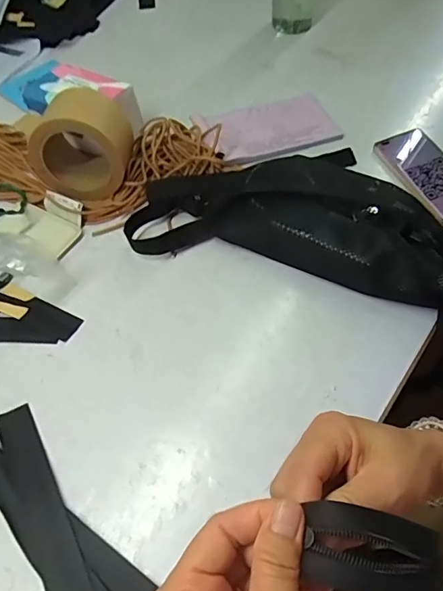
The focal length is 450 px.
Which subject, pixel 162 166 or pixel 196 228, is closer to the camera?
pixel 196 228

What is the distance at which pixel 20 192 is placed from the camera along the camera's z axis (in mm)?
601

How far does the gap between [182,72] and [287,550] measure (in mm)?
826

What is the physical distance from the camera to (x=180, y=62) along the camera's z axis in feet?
2.754

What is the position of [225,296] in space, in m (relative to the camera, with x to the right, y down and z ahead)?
(0.008, 0.002, 0.505)

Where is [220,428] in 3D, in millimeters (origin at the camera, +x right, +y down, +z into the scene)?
(1, 124, 416)

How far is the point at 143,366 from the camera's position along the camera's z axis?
0.465 m

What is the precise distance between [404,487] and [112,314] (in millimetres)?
348

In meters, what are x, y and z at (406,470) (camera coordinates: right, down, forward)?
(0.107, 0.100, 0.245)

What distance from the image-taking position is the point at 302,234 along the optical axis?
0.473 m

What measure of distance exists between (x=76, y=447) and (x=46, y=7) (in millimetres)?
801

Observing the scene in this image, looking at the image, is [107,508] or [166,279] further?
[166,279]

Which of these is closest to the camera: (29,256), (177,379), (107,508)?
(107,508)

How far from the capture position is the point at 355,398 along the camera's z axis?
1.350 ft

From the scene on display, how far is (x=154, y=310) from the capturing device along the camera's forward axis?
497 mm

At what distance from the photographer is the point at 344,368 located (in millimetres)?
433

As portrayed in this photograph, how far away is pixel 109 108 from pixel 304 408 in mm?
402

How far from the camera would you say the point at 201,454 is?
40.3 cm

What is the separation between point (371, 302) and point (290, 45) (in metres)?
0.542

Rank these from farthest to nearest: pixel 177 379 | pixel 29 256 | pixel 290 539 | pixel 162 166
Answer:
pixel 162 166
pixel 29 256
pixel 177 379
pixel 290 539

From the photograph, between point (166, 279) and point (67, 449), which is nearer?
point (67, 449)

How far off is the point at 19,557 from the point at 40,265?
0.911 ft

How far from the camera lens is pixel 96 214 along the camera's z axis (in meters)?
0.564
